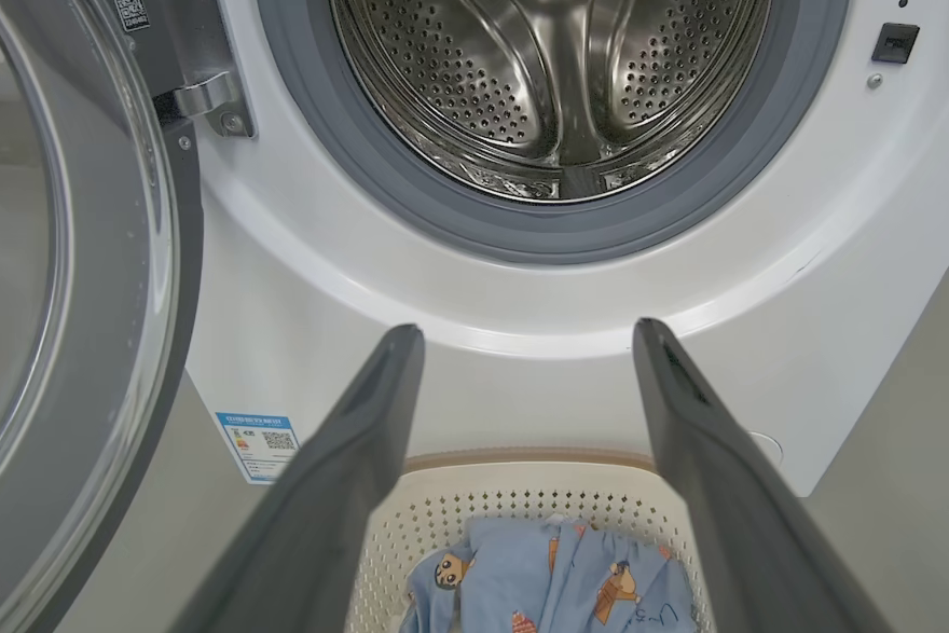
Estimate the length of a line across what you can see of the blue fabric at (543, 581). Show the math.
Actual size: about 21.4 cm
Edge pixels: (409, 581), (687, 581)
Size in pixels = 687 - 409 = 278 px
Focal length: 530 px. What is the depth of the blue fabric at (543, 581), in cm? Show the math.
Distance from the camera = focal length * actual size / size in pixels = 530 * 21.4 / 278 = 40.8 cm
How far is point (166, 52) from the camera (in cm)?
25.8
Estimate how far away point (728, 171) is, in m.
0.34
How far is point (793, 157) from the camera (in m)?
0.34
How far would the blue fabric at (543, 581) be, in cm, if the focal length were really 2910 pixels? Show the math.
Distance from the camera = focal length * actual size / size in pixels = 2910 * 21.4 / 278 = 224.0 cm
